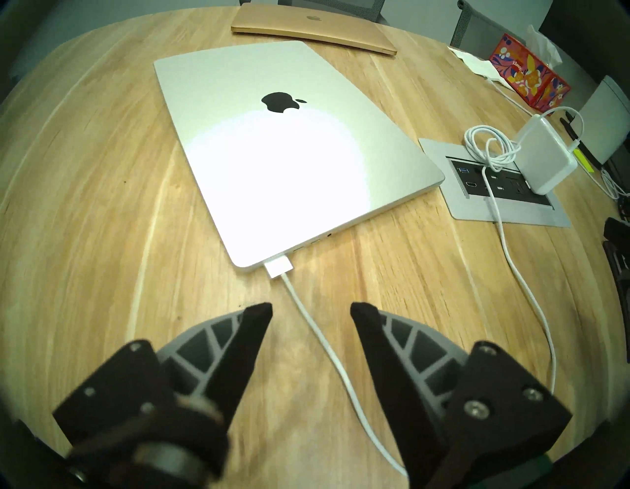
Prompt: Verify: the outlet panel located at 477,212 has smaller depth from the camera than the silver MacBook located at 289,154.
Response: No

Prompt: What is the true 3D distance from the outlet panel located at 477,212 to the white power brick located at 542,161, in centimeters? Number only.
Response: 15.9

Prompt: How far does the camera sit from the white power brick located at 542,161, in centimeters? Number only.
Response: 26.9

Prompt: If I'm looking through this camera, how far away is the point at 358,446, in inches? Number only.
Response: 5.2

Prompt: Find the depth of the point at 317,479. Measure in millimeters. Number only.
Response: 120

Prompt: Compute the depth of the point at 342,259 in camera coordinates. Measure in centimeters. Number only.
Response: 19.1

